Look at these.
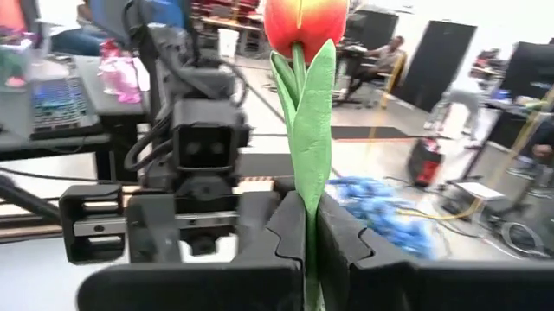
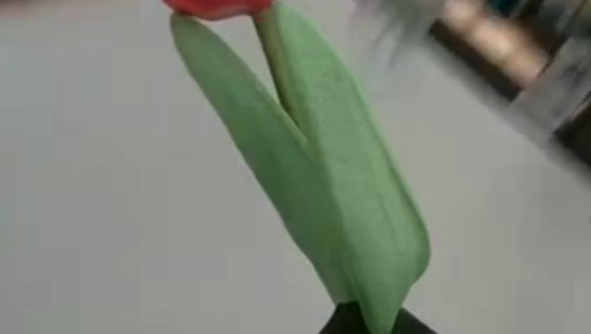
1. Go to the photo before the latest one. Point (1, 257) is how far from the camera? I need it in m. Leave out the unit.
0.50
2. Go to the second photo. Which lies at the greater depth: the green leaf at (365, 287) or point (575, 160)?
point (575, 160)
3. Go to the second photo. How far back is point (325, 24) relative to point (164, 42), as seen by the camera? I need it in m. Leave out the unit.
0.10
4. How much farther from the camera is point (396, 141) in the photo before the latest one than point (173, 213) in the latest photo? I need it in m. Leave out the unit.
4.12
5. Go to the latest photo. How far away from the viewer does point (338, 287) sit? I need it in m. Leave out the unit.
0.10
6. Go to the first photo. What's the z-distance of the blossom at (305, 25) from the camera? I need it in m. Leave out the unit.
0.12
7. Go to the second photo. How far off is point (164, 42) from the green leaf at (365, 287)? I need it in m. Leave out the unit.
0.39
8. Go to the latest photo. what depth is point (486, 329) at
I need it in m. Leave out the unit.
0.37
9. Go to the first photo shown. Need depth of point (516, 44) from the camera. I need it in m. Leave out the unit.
2.59
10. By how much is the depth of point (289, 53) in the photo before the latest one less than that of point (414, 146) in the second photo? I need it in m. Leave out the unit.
0.36
